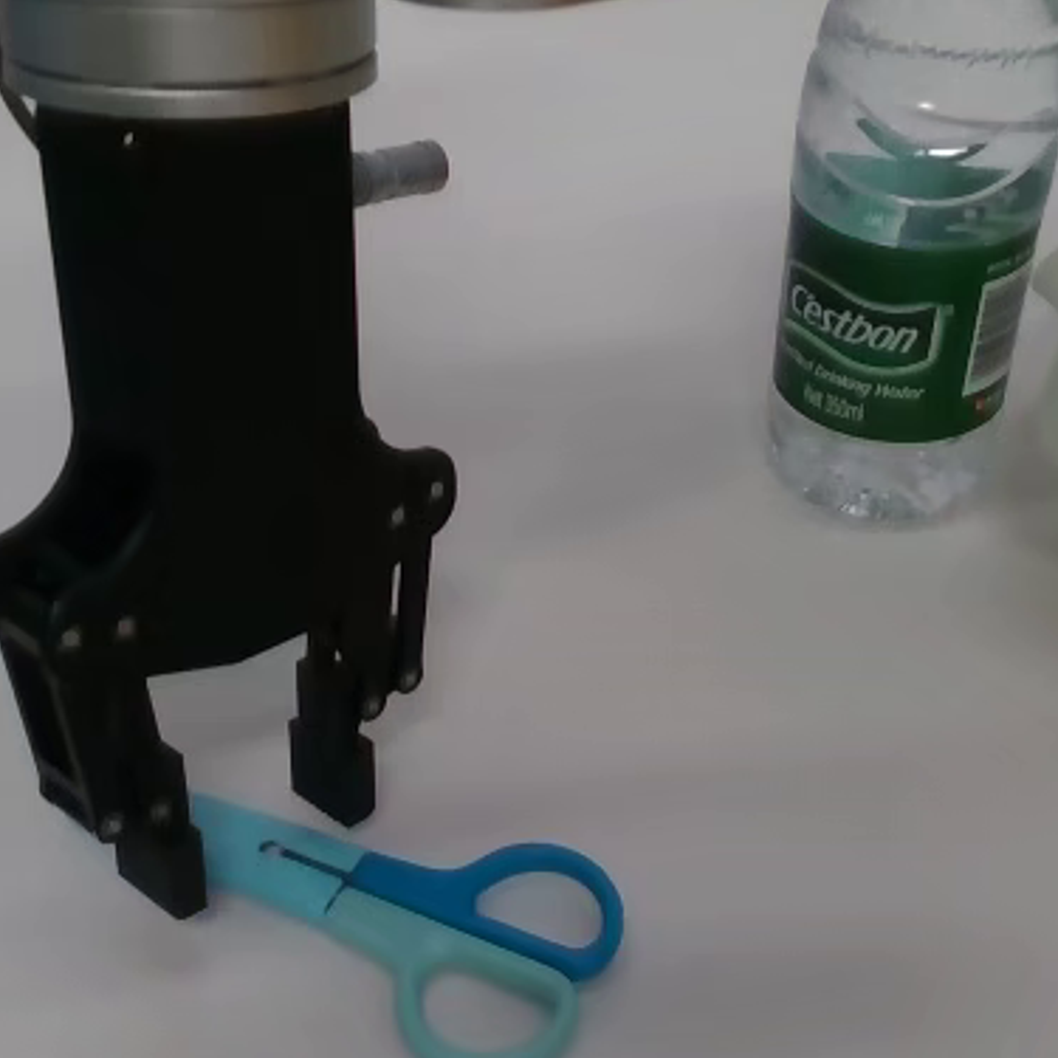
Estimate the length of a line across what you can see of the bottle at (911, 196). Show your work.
Real span ≈ 5.7 cm
Opposite edges: (792, 183), (1042, 211)
Apparent span = √((1042 − 792)² + (211 − 183)²) = 252 px
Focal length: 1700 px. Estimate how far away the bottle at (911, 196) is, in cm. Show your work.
Distance = focal length × real span ÷ apparent span = 1700 × 5.7 ÷ 252 = 38.5 cm
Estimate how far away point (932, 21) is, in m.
0.37
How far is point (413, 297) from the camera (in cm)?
53.5
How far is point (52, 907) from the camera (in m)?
0.35
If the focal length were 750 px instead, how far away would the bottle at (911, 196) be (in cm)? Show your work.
Distance = focal length × real span ÷ apparent span = 750 × 5.7 ÷ 252 = 17.0 cm
